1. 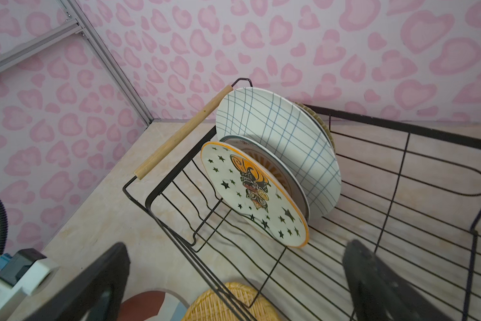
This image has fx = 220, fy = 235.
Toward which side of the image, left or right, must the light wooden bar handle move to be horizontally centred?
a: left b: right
b

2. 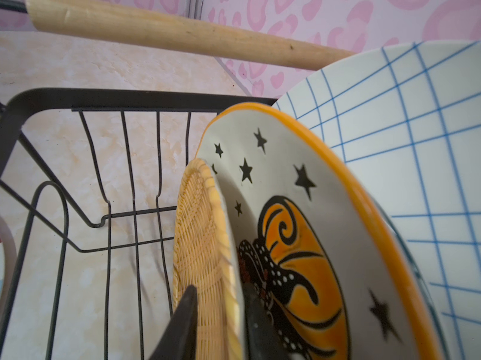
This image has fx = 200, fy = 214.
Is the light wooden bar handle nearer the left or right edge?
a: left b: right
a

